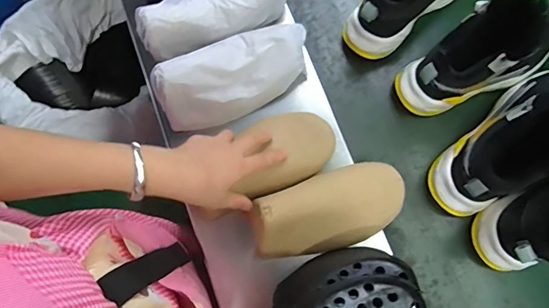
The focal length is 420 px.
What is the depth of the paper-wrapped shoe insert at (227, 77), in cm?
58.7
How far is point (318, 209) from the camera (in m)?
0.493
